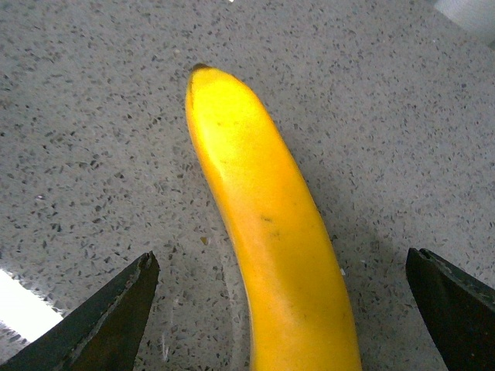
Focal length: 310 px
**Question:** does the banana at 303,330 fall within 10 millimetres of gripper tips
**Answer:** No.

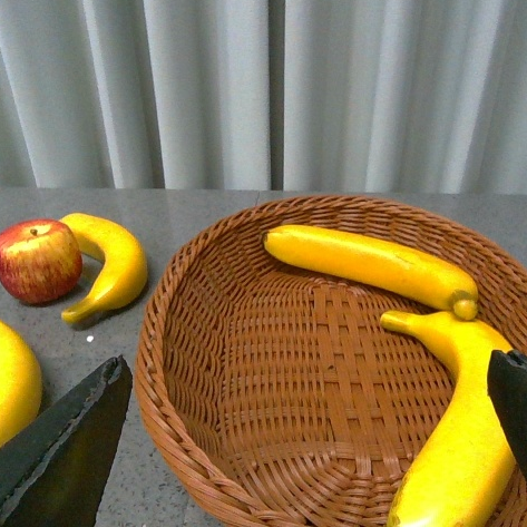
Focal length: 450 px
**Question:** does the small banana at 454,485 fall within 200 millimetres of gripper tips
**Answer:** Yes.

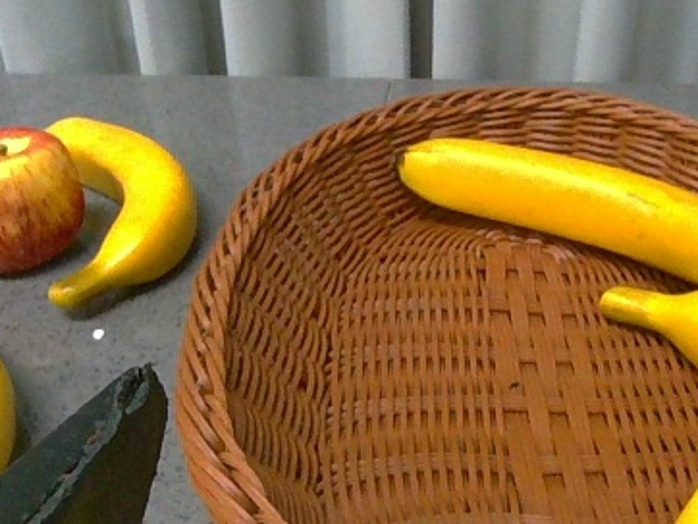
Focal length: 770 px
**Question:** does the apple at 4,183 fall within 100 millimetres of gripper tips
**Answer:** No.

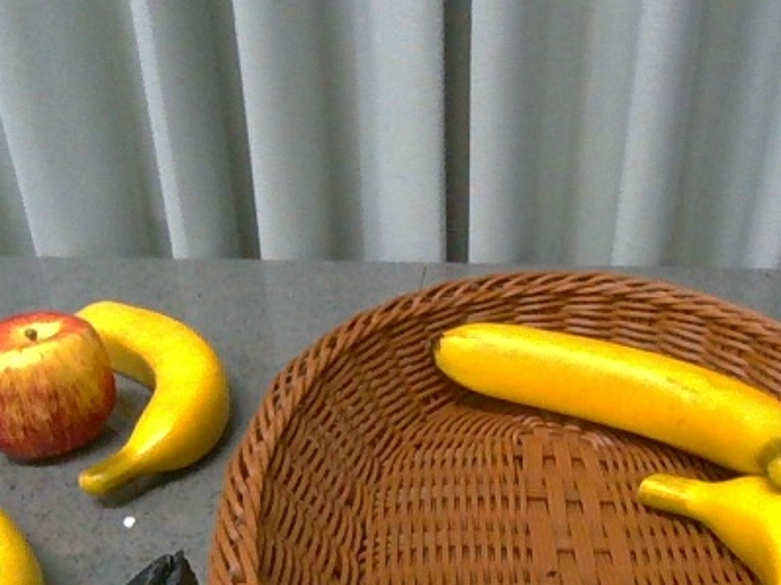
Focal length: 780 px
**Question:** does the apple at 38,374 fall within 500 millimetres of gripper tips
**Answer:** Yes.

